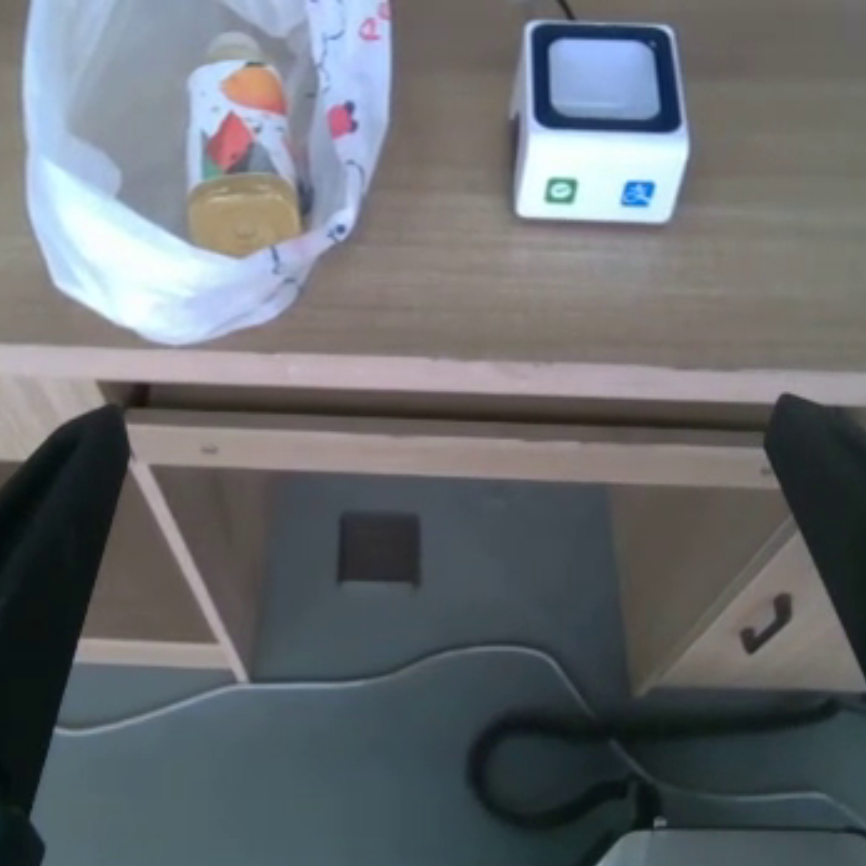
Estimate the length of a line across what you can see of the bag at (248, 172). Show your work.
Real size ≈ 18.2 cm
Edges: (28, 172), (373, 172)
Size in pixels = 373 - 28 = 345 px
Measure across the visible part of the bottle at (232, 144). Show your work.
Real size ≈ 5.7 cm
Edges: (188, 144), (290, 144)
Size in pixels = 290 - 188 = 102 px
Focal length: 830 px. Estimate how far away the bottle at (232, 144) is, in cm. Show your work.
Depth = focal length × real size / size in pixels = 830 × 5.7 / 102 = 46.4 cm
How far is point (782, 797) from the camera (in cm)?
100.7
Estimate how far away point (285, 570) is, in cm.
117.0
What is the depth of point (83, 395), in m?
0.526
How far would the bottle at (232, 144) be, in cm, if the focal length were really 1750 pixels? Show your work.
Depth = focal length × real size / size in pixels = 1750 × 5.7 / 102 = 97.8 cm
